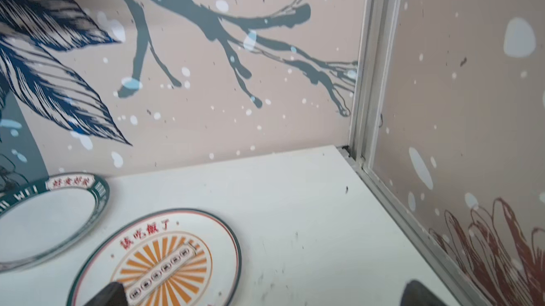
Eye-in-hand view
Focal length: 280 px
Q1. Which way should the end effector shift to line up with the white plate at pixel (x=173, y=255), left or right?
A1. Left

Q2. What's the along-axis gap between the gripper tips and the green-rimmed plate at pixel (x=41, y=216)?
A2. 251 mm

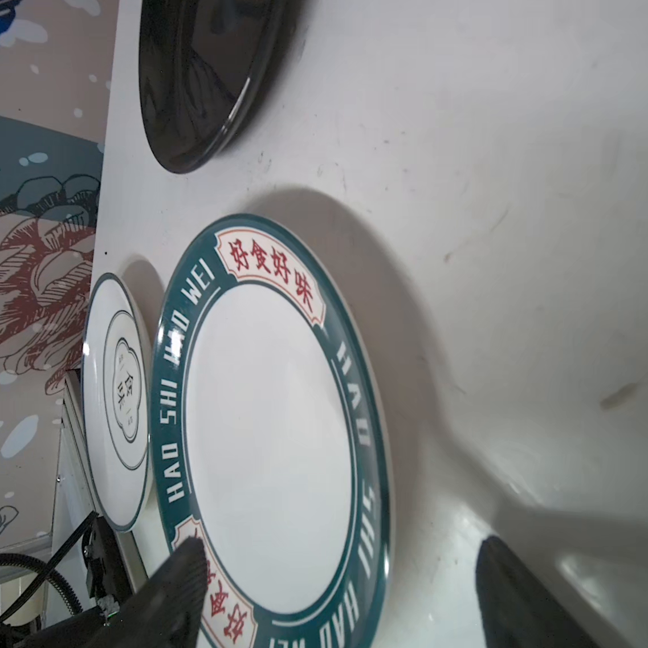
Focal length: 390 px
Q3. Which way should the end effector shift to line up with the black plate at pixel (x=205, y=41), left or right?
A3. Left

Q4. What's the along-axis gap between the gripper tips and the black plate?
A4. 159 mm

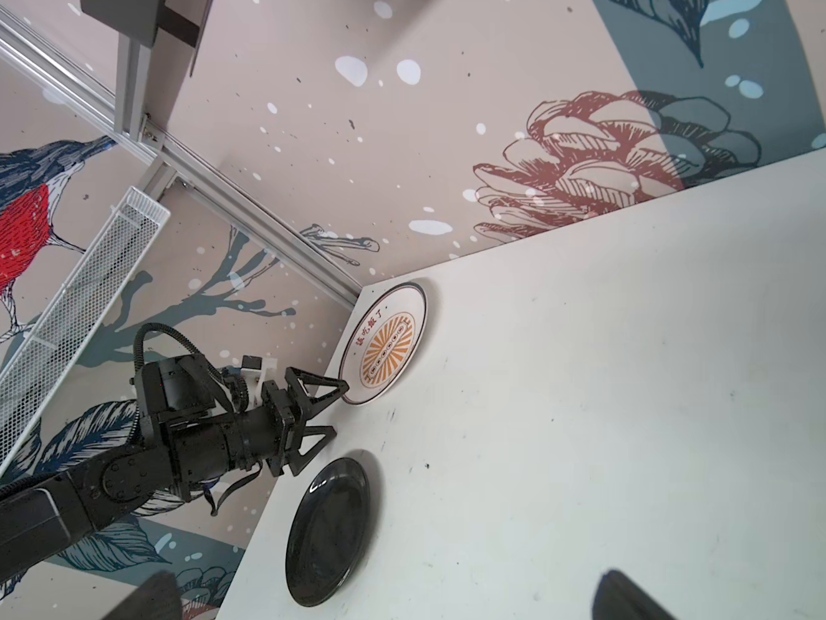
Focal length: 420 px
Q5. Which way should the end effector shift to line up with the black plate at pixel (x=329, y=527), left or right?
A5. Left

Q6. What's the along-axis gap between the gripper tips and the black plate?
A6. 281 mm

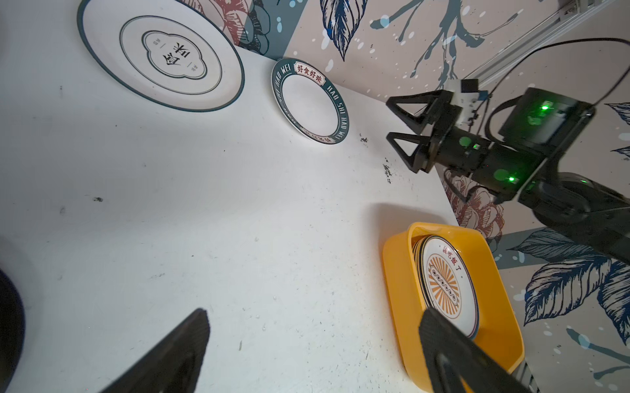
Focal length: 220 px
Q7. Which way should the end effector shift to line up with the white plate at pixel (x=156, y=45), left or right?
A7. Left

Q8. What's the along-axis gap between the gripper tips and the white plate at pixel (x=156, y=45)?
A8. 280 mm

